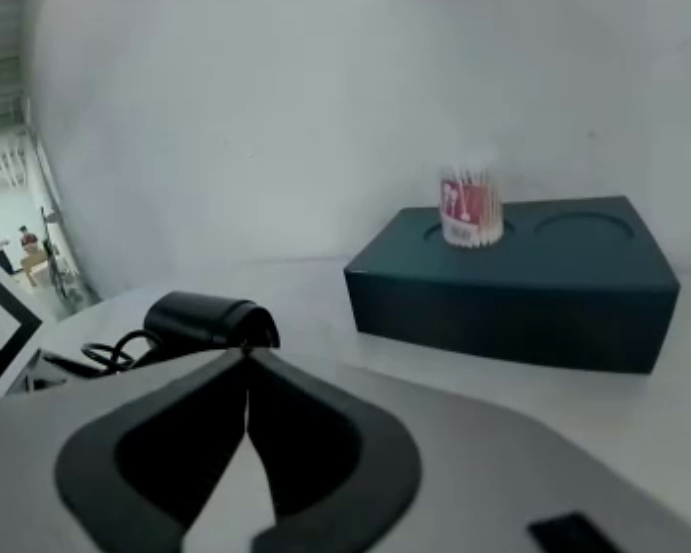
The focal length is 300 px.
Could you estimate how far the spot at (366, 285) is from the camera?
~26.8 cm
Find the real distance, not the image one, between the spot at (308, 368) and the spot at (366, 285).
~17.3 cm
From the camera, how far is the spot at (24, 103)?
~132.7 cm
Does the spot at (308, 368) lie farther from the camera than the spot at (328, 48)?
No
